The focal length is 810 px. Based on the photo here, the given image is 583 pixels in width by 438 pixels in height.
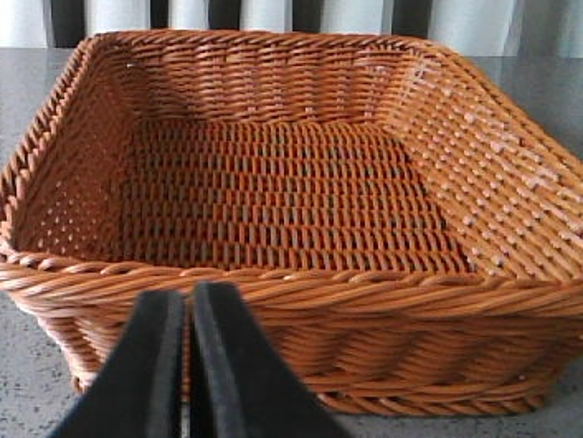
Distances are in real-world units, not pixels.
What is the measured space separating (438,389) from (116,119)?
28.2 cm

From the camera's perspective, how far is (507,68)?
2.487 ft

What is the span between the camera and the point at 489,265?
0.38m

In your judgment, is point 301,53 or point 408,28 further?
point 408,28

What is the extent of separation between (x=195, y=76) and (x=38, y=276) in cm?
32.1

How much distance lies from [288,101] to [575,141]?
205 mm

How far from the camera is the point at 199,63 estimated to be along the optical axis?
54.2cm

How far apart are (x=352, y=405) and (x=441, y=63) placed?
0.924 feet

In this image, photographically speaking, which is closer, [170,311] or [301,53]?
[170,311]

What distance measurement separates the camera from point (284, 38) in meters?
0.55

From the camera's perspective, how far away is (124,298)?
24.3 centimetres

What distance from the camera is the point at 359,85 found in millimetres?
556

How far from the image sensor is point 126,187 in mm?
447

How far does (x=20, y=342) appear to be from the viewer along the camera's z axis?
1.071ft

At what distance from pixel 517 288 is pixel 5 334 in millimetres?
200

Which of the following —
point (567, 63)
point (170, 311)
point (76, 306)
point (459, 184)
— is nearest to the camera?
point (170, 311)

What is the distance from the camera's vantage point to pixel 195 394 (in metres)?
0.10

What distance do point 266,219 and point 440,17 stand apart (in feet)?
1.45

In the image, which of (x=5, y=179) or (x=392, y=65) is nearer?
(x=5, y=179)

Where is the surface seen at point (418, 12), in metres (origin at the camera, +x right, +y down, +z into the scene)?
(0.125, -0.203, 0.801)

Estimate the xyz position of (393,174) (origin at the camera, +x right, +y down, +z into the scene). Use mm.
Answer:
(59, -26, 482)

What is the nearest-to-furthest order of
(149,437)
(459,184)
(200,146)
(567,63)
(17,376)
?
(149,437) → (17,376) → (459,184) → (200,146) → (567,63)

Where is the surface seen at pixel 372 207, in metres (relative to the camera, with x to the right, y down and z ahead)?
(0.043, -0.007, 0.441)
